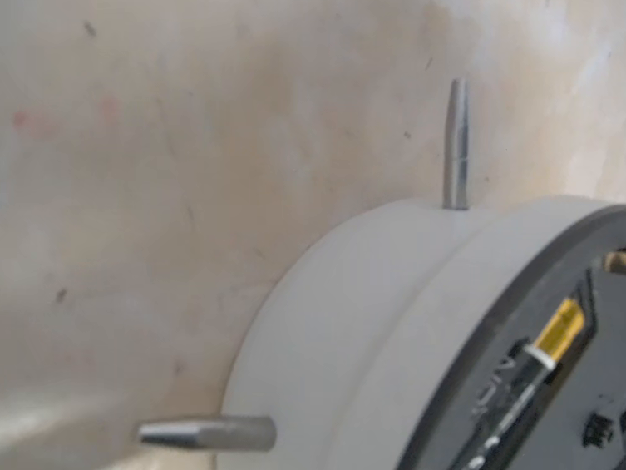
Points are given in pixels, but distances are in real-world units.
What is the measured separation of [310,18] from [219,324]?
0.06 metres

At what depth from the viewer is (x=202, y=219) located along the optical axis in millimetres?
102

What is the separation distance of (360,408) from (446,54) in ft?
0.28

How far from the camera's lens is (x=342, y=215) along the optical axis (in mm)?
124

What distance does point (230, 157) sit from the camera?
103 millimetres

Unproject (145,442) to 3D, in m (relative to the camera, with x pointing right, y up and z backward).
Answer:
(-0.032, -0.038, -0.105)

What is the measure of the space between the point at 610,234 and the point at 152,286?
8.2cm

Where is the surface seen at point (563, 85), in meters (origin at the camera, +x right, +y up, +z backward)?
(0.075, 0.041, -0.169)

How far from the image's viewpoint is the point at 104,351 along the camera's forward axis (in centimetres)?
9.6

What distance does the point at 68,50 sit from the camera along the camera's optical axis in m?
0.08

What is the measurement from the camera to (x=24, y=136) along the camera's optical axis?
0.08 meters

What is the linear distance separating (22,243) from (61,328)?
0.048 ft

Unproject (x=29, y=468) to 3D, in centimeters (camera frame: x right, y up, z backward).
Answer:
(-4.7, -3.7, -9.2)

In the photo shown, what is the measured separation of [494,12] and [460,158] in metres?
0.04

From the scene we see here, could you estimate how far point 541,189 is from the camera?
17.6 cm

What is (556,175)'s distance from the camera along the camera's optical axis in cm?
18.0

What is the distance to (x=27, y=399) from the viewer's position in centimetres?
9.0

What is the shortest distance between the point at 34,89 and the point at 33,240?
0.02 meters
